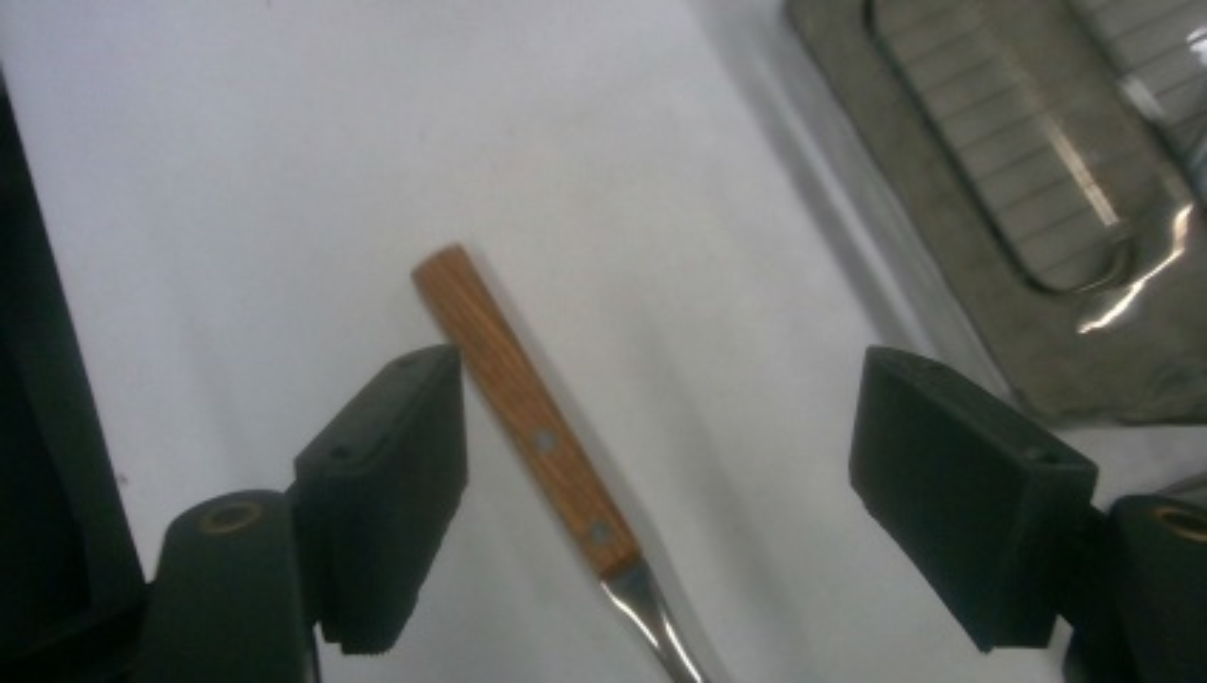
Q: Set the gripper width for the wooden handle: how wide is it?
A: About 1.4 cm, judging by the image.
Q: How long is it, the wooden handle?
A: My estimate is 9.6 cm.
